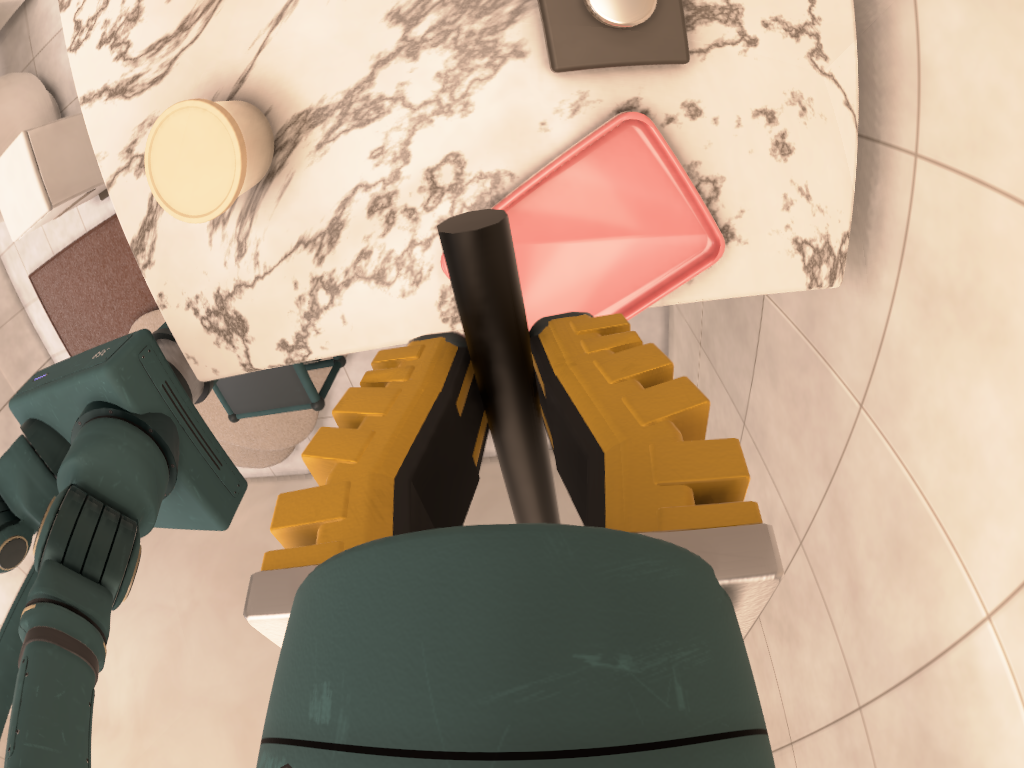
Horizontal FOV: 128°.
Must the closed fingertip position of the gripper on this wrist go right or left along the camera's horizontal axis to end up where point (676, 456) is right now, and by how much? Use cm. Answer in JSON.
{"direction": "right", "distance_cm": 2.7}

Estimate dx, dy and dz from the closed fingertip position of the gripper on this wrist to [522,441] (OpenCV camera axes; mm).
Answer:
(4, 12, 5)

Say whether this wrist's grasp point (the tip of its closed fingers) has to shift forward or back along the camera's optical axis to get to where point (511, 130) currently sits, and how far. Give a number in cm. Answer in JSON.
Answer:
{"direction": "forward", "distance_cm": 21.5}

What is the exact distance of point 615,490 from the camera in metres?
0.069

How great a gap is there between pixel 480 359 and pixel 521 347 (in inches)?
0.40

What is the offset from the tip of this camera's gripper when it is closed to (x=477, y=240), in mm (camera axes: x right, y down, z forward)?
(-6, -32, -29)

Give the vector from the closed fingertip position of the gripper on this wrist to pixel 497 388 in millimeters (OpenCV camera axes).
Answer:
(-3, -2, -5)

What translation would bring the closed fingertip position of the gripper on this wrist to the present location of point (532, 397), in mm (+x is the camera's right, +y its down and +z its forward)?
(6, 0, 0)

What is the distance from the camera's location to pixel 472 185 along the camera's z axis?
36.2cm

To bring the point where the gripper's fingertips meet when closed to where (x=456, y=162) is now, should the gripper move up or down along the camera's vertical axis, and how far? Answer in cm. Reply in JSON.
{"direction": "up", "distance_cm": 18.7}

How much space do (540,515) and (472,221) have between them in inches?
3.72

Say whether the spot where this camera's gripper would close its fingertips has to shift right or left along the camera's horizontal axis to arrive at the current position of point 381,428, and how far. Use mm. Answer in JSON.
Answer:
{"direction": "left", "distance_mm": 25}

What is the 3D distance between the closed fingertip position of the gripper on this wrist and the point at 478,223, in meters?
0.046

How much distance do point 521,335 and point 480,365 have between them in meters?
0.012

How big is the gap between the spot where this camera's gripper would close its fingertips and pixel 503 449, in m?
0.018

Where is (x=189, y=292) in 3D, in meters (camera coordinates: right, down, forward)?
(-0.357, -0.101, 0.414)

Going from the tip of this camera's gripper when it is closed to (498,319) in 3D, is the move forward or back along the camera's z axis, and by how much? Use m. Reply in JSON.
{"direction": "back", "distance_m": 0.017}

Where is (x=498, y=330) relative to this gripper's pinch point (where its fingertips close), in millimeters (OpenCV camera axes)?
(-2, -15, -16)

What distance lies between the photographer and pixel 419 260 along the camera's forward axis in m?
0.403

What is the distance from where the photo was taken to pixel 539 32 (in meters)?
0.282
